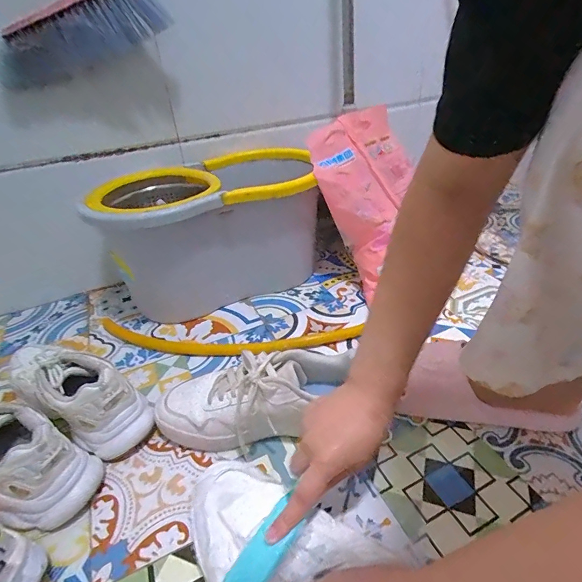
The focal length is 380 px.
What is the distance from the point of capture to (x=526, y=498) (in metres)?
0.40

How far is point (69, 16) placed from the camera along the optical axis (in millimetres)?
541

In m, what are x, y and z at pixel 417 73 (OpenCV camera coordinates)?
(0.308, -0.528, 0.917)

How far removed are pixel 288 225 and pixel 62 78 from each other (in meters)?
0.45

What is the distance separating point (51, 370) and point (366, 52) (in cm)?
82.4

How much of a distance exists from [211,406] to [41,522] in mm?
209

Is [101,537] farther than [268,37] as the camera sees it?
No

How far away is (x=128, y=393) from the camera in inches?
19.05

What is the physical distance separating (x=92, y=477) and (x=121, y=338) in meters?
0.29

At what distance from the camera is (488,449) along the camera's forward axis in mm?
454

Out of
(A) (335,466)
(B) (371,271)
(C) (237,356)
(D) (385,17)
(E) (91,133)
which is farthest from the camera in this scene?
(E) (91,133)

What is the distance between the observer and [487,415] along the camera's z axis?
48.1 cm

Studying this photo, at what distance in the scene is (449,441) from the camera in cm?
46.7

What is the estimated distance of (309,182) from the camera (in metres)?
0.64

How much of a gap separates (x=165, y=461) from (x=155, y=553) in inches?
4.13

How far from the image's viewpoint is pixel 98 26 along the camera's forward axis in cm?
59.6

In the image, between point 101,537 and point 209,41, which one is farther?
point 209,41

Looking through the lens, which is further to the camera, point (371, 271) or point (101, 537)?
point (371, 271)

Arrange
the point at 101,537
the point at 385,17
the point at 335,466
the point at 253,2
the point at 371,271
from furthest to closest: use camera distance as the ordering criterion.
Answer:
the point at 253,2
the point at 385,17
the point at 371,271
the point at 101,537
the point at 335,466

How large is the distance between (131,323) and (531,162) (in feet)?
2.18

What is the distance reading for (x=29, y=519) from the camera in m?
0.41

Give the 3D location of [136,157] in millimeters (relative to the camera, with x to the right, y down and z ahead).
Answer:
(-299, -258, 731)

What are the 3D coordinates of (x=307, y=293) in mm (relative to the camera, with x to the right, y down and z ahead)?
(34, 5, 745)
